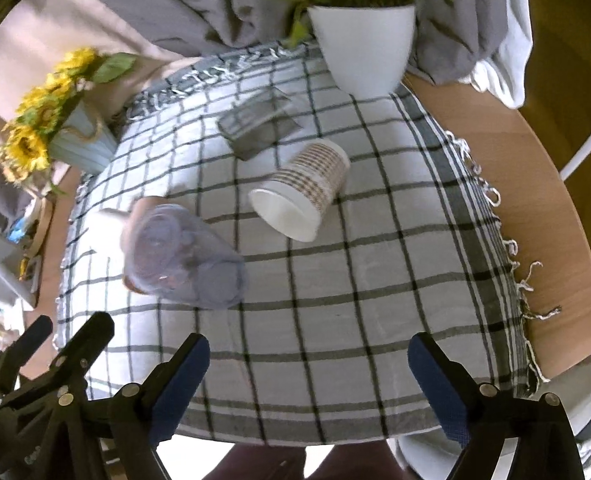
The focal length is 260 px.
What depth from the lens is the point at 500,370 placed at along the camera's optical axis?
17.0 centimetres

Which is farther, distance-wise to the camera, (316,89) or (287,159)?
(316,89)

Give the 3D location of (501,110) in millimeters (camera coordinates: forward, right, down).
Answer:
(289, 331, -224)

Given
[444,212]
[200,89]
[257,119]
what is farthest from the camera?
[200,89]

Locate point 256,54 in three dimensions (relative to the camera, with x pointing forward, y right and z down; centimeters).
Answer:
(40.6, -7.8, -35.7)

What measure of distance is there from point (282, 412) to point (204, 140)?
0.382 m

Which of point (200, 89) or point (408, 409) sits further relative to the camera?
point (200, 89)

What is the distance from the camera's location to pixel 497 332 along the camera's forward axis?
18.5 centimetres

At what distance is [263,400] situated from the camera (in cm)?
21.6

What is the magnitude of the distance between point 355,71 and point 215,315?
35.4 centimetres

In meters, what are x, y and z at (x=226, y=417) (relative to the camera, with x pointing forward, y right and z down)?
(0.215, -0.073, 0.180)

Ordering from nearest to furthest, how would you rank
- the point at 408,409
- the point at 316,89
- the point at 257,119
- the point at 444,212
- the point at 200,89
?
the point at 408,409, the point at 444,212, the point at 257,119, the point at 316,89, the point at 200,89

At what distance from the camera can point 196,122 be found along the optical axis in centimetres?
39.8

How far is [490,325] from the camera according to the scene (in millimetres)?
190

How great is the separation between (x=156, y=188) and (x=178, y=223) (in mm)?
246

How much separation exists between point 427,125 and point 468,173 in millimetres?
86

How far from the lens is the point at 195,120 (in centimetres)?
40.0

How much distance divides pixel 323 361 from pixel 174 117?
1.582 feet

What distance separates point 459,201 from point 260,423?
1.025 ft

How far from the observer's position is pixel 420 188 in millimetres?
261

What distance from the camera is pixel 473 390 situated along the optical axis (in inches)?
2.32

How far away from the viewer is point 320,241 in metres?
0.264

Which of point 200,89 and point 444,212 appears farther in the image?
point 200,89
